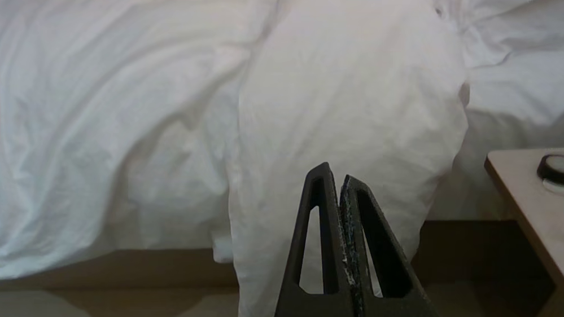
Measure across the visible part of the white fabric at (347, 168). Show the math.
Physical span: about 29.6 cm
Endpoints: (228, 168), (448, 168)
Apparent span = 448 - 228 = 220 px
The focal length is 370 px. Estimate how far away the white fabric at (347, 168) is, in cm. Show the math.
Distance = focal length * physical span / apparent span = 370 * 29.6 / 220 = 49.8 cm
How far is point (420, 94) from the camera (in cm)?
48.8
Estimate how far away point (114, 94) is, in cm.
51.8
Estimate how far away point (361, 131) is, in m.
0.476
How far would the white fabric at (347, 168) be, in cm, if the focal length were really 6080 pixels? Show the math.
Distance = focal length * physical span / apparent span = 6080 * 29.6 / 220 = 818.0 cm
